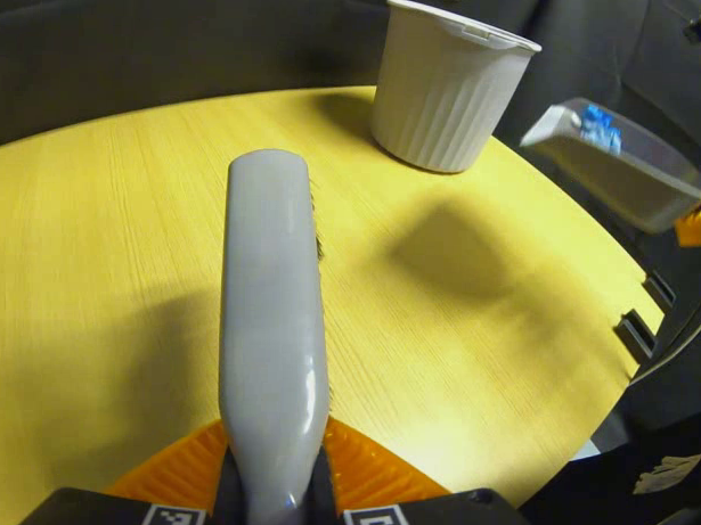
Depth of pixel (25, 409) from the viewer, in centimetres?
18 centimetres
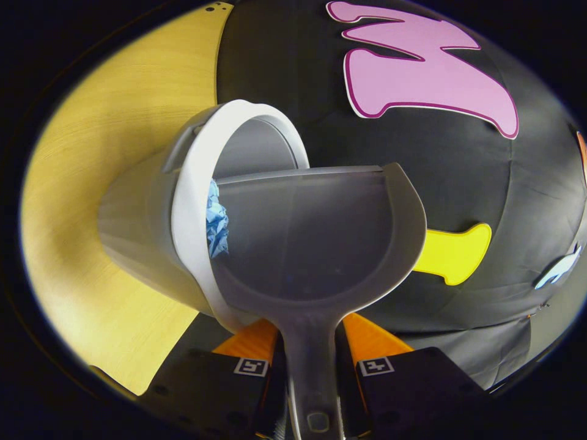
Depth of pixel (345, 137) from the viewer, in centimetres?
32 centimetres
